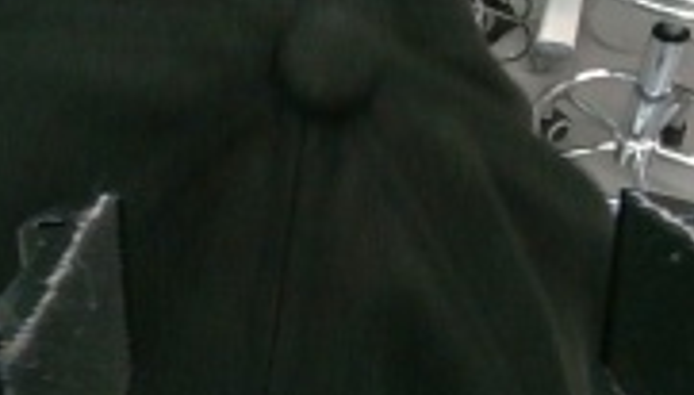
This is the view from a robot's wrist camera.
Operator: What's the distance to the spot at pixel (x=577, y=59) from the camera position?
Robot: Depth: 1.625 m.
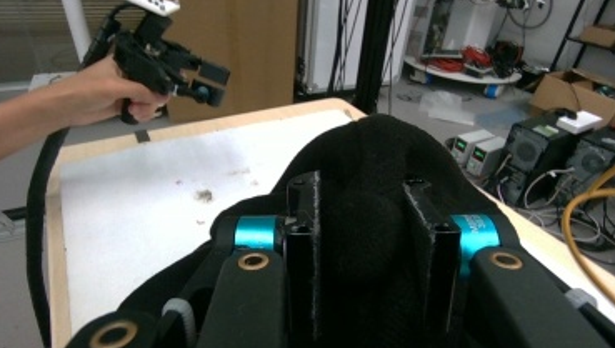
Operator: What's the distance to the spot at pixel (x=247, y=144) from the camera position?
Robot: Depth: 0.633 m.
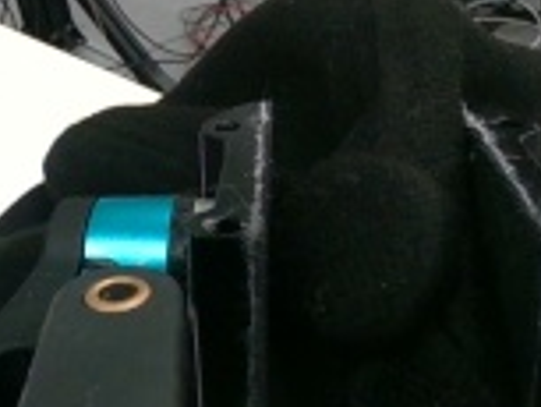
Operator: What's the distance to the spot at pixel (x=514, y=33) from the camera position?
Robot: Depth: 1.627 m.
